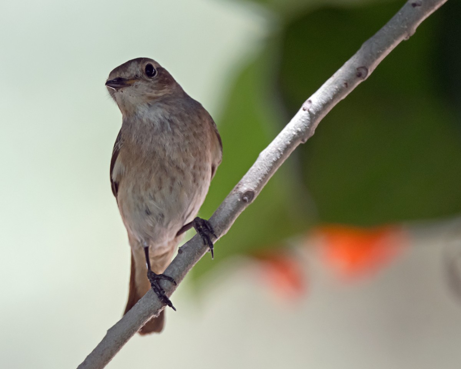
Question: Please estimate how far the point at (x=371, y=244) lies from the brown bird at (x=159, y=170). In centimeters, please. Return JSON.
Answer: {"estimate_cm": 10.5}

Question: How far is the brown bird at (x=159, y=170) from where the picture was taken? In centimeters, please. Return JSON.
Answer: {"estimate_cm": 34.7}

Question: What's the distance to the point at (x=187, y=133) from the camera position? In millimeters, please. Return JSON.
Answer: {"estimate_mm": 345}

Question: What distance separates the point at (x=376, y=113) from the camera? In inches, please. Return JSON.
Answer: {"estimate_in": 14.4}

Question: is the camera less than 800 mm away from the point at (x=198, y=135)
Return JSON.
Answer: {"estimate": true}

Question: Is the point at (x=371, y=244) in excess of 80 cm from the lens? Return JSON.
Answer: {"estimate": false}

